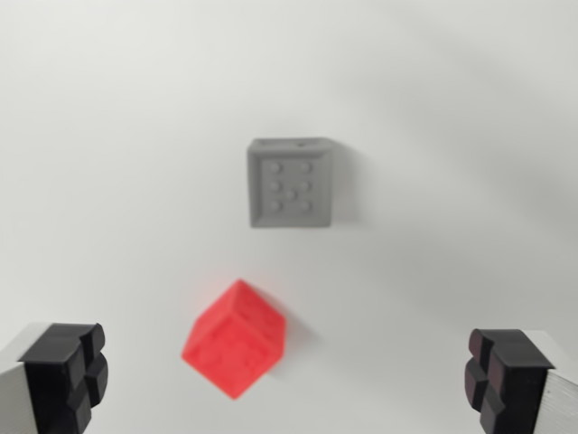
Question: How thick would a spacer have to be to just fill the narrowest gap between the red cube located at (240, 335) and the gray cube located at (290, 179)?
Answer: 64 millimeters

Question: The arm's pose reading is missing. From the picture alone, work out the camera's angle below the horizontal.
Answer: 74 deg

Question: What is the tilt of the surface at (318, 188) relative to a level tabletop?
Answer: 6 deg

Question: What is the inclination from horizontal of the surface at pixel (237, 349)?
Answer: 4 deg

